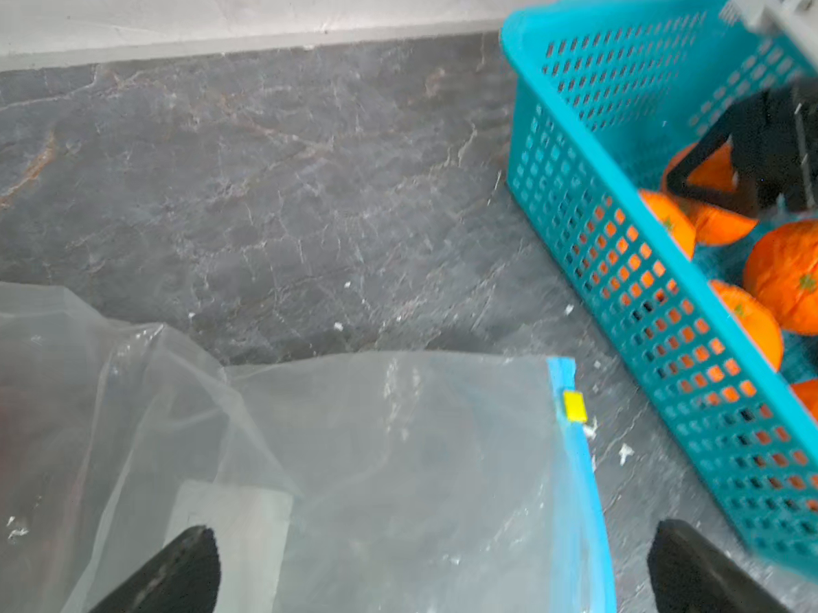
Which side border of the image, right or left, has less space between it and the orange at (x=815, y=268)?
right

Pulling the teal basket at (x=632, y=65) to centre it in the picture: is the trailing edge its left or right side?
right

